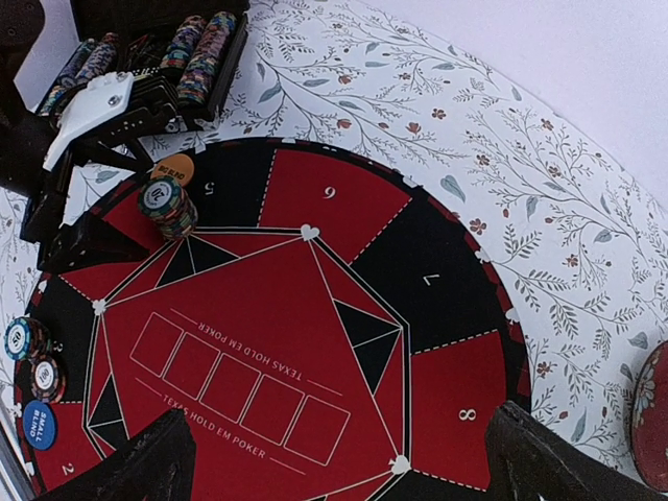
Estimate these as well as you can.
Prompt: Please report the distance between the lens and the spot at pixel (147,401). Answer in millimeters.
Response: The spot at pixel (147,401) appears at a camera distance of 244 millimeters.

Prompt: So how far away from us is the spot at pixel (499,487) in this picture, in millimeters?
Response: The distance from the camera to the spot at pixel (499,487) comes out to 82 millimeters.

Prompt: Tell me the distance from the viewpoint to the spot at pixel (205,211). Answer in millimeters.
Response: In this image, the depth of the spot at pixel (205,211) is roughly 313 millimeters.

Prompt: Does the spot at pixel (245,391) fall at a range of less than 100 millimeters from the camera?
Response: No

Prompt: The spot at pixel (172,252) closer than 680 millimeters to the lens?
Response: Yes

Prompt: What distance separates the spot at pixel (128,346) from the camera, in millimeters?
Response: Along the camera's viewing axis, the spot at pixel (128,346) is 262 millimeters out.

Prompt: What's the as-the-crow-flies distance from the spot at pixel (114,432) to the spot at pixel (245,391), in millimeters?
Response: The Euclidean distance from the spot at pixel (114,432) to the spot at pixel (245,391) measures 127 millimeters.

